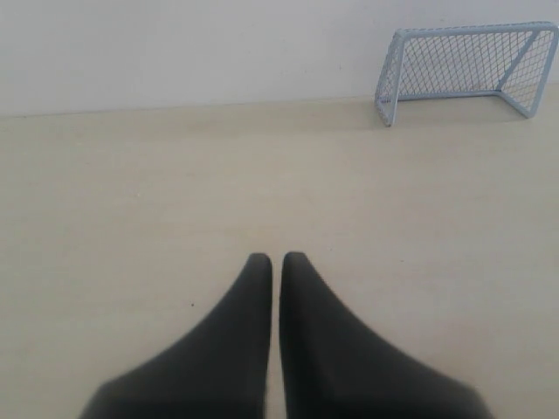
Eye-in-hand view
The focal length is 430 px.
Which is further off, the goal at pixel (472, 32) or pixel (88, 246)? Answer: goal at pixel (472, 32)
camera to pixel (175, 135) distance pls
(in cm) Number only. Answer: 60.1
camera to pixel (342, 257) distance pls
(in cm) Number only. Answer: 38.4
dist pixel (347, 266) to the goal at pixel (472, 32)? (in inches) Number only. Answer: 13.9
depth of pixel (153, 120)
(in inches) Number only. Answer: 25.6
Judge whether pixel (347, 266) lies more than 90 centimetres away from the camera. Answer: No
